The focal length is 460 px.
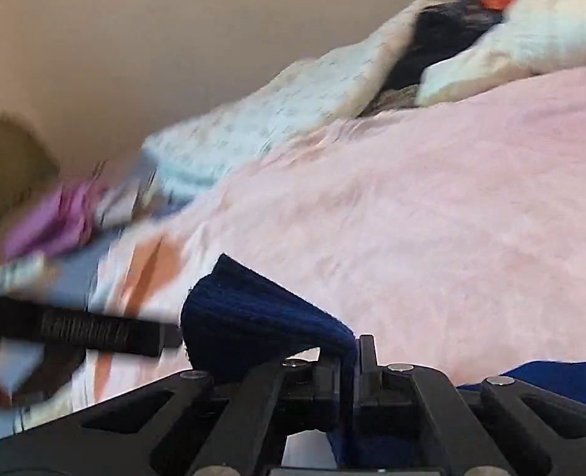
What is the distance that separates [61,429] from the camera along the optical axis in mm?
66

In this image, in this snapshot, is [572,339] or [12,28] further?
[12,28]

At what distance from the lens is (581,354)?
21.3 cm

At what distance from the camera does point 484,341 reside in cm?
25.6

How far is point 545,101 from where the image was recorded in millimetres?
529

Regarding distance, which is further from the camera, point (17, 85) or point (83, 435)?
point (17, 85)

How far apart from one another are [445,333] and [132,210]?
63.5 centimetres

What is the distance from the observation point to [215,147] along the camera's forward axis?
0.873 meters

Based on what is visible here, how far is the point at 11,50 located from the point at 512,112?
2.232m

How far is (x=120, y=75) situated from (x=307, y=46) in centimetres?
87.3

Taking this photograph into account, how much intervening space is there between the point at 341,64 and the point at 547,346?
99.2cm

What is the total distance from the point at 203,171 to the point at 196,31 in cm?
139.7

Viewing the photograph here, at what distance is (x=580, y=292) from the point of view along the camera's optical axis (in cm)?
25.1

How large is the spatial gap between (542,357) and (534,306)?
0.043m

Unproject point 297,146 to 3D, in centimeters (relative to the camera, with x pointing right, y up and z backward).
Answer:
(0.6, 14.7, -73.7)

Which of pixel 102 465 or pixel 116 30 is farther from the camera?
pixel 116 30

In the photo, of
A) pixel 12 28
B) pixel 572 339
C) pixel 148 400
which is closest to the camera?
pixel 148 400

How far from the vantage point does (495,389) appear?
0.083 m

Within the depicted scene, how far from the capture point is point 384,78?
0.890 metres

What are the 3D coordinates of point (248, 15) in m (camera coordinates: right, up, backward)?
(-0.222, 0.994, -1.906)

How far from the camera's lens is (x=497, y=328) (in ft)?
0.851

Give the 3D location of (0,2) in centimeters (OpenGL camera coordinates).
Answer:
(-146.3, 111.7, -170.0)

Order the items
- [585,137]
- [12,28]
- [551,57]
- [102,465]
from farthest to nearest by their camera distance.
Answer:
[12,28]
[551,57]
[585,137]
[102,465]
